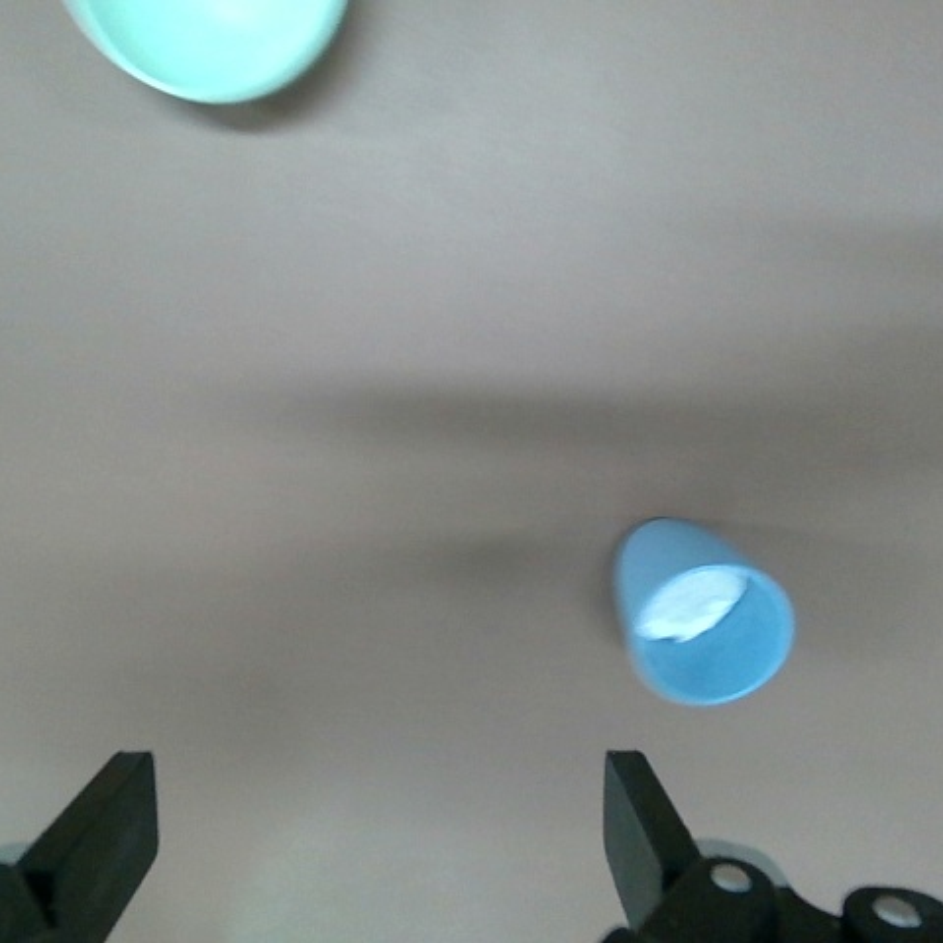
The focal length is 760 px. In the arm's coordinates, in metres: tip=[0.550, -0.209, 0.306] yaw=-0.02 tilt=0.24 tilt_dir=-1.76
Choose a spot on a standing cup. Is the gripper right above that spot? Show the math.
Standing cup: at (704, 611)
Going straight down, the gripper lands at: (432, 421)
Offset right in the picture ≈ 0.154 m
Offset up in the picture ≈ -0.099 m
Picture right, in the arm's axes = (cos(yaw), sin(yaw)) = (cos(-0.02), sin(-0.02)) = (1.000, -0.020)
Picture up, in the arm's axes = (-sin(yaw), cos(yaw)) = (0.020, 1.000)
Move = offset right * picture right + offset up * picture up = 0.154 * (1.000, -0.020) + (-0.099) * (0.020, 1.000) = (0.152, -0.102) m
Target = tip + move = (0.550, -0.209) + (0.152, -0.102) = (0.702, -0.311) m
Distance to move = sqrt(0.152^2 + (-0.102)^2) = 0.183 m
Lined up (within 0.02 m)? 0.183 >= 0.02, so no
